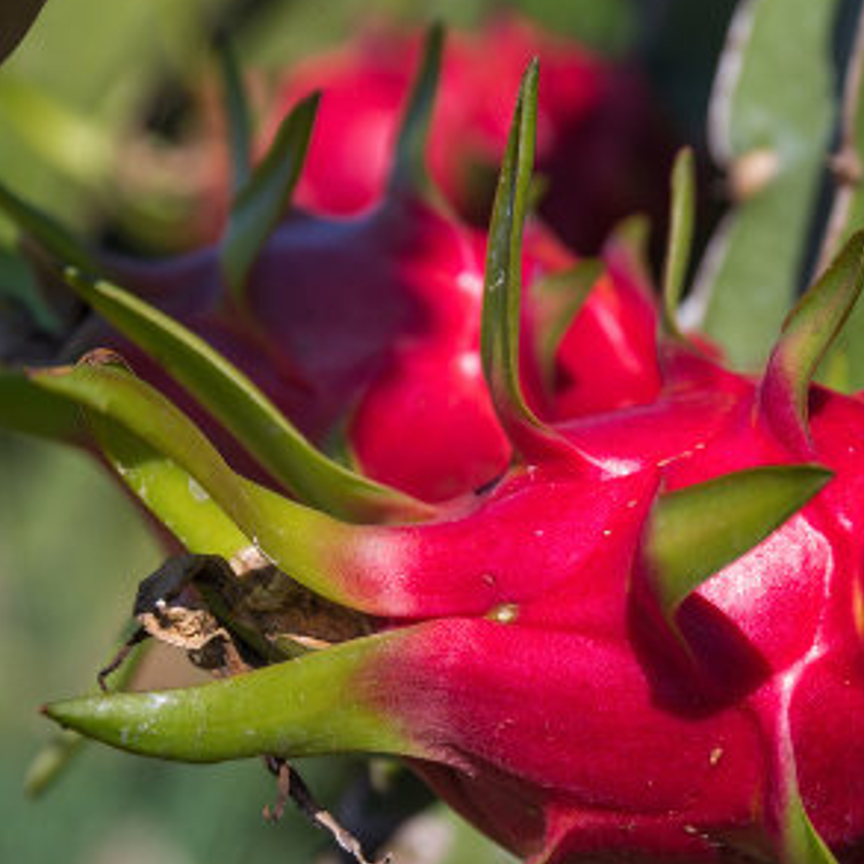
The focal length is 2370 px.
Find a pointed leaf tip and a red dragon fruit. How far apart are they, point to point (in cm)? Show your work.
Pointed leaf tip: pixel (511, 287), depth ≈ 33.4 cm
Red dragon fruit: pixel (653, 620), depth ≈ 32.3 cm
Offset in the image plane ≈ 5.0 cm
Depth offset = 33.4 − 32.3 = 1.1 cm
Distance = √(offset in the image plane² + depth offset²) = √(5.0² + 1.1²) = 5.1 cm
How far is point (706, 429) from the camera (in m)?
0.342
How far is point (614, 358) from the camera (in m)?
0.413
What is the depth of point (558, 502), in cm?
33.7
